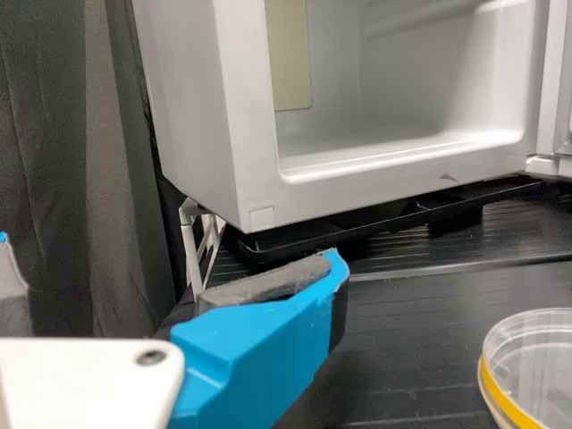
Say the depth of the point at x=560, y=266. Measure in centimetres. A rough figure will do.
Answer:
approx. 28 cm
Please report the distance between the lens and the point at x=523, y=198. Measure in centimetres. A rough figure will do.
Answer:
approx. 44 cm
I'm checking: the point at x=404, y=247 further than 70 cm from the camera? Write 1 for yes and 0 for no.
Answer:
0
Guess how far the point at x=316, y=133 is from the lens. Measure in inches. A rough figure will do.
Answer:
approx. 25 in
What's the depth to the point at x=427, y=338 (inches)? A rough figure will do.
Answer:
approx. 9 in
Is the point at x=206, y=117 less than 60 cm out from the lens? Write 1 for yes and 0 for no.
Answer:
1
